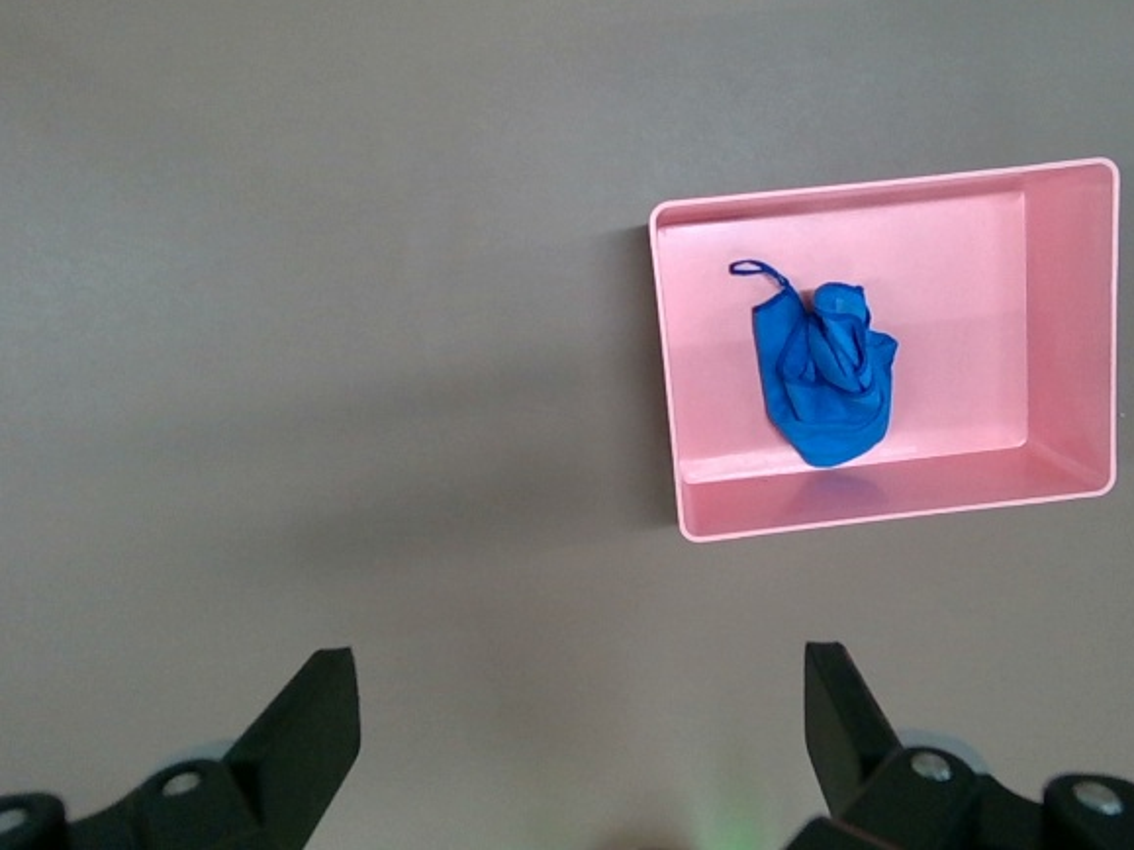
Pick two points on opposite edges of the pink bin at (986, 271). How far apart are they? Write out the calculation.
Physical size ≈ 32.9 cm
Opposite edges: (666, 373), (1114, 328)
Size in the image = √((1114 − 666)² + (373 − 328)²) = 450 px
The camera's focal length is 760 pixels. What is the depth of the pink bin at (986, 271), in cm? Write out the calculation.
Depth = focal length × physical size ÷ size in the image = 760 × 32.9 ÷ 450 = 55.6 cm
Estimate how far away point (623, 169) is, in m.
0.59
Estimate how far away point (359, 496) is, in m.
0.64
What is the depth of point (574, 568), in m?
0.65
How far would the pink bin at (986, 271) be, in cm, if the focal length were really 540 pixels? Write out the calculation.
Depth = focal length × physical size ÷ size in the image = 540 × 32.9 ÷ 450 = 39.5 cm
